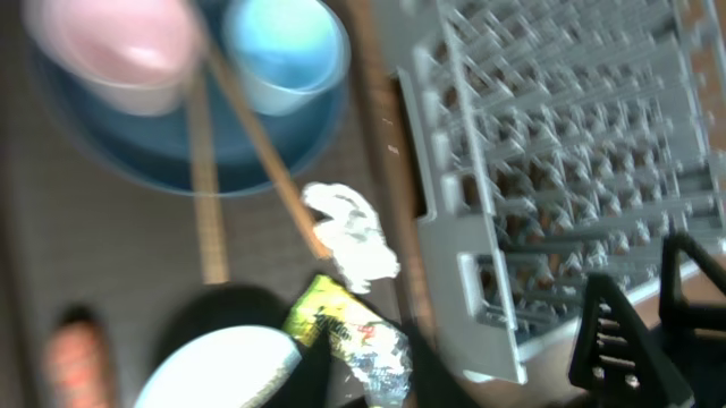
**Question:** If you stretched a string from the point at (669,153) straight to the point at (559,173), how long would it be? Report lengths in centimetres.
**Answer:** Roughly 24.5 centimetres.

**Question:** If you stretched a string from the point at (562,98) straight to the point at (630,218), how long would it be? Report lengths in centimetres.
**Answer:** Roughly 18.7 centimetres.

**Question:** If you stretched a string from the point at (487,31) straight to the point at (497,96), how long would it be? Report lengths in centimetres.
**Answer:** Roughly 7.4 centimetres.

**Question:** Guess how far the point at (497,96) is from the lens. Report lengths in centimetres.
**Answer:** Its depth is about 42.5 centimetres.

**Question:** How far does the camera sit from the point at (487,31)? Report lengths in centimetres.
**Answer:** I'd say 41.5 centimetres.

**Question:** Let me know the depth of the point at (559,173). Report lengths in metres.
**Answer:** Estimated at 0.457 metres.

